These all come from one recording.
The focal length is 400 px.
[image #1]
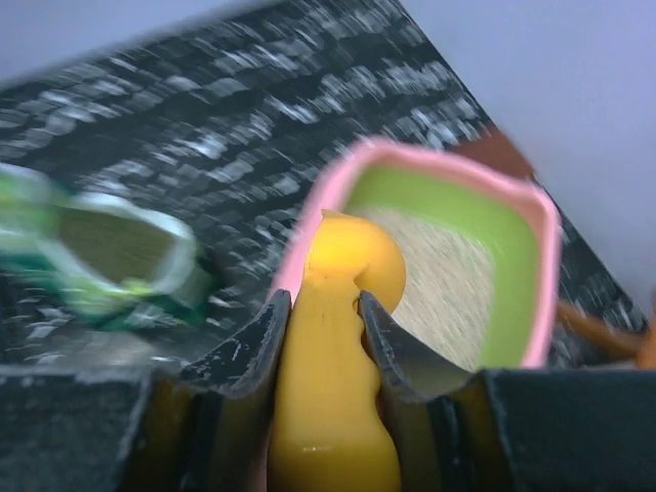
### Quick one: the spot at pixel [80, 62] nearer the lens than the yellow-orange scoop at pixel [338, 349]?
no

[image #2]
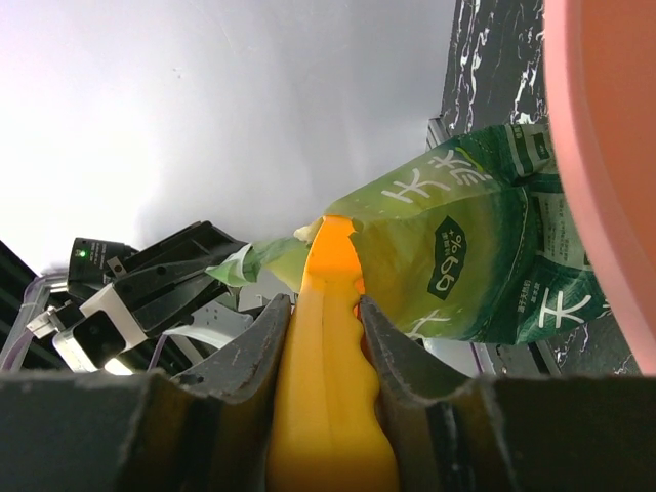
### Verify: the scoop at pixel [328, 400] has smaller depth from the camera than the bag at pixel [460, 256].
yes

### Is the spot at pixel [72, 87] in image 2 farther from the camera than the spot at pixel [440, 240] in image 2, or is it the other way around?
the spot at pixel [72, 87] in image 2

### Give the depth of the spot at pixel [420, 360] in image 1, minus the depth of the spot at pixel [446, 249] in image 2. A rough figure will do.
-0.14 m

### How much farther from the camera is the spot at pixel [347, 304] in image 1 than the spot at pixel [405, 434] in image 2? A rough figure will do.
0.06 m

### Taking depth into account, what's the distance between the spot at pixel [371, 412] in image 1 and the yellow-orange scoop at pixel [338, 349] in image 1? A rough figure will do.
~0.02 m

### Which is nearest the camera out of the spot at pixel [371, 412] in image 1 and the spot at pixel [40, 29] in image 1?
the spot at pixel [371, 412] in image 1

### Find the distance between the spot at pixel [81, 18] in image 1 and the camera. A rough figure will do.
~0.60 m

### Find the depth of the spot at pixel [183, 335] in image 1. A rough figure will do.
~0.49 m

